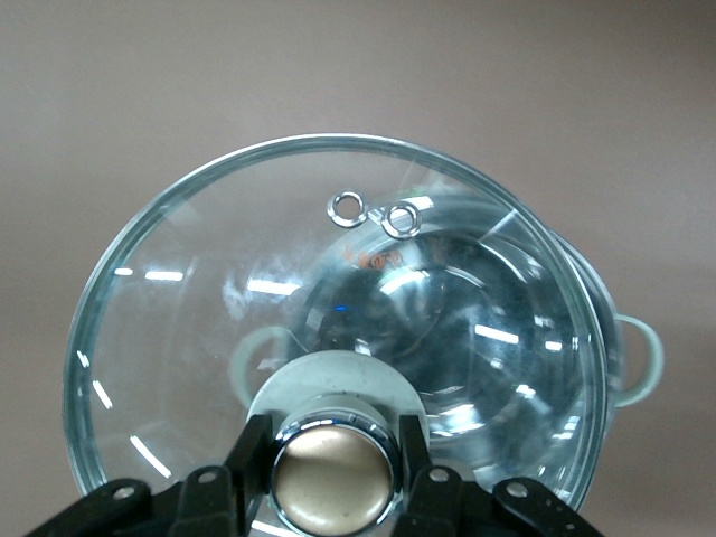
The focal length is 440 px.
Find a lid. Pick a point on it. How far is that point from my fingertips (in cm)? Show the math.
Where the fingertips would meet: pixel (334, 437), depth ≈ 16.4 cm
Lid: pixel (304, 245), depth ≈ 21.1 cm
Ahead = object depth − fingertip depth = 21.1 − 16.4 = 4.7 cm
Right of the fingertips ≈ -1.7 cm
Down from the fingertips ≈ -7.6 cm
Distance = √(ahead² + right² + down²) = √(4.7² + (-1.7)² + (-7.6)²) = 9.1 cm
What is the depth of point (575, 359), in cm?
19.8
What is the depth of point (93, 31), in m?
0.397
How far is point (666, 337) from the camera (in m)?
0.430
